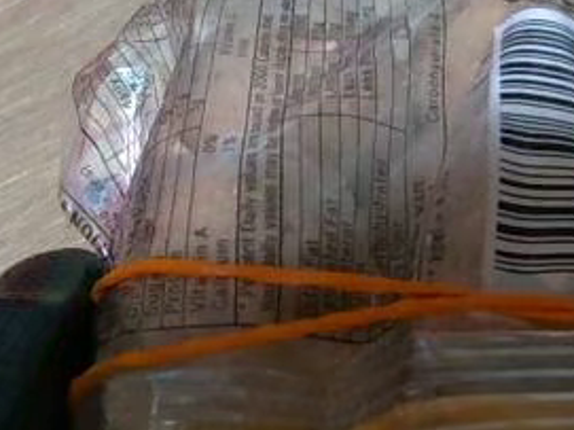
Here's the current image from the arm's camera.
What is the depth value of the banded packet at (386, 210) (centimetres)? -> 8.1 centimetres.
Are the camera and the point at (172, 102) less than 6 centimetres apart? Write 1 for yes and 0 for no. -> 0
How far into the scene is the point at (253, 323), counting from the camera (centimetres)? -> 7.6 centimetres.
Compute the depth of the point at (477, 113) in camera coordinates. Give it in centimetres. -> 8.3 centimetres.
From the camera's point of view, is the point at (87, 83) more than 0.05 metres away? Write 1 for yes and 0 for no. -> 1
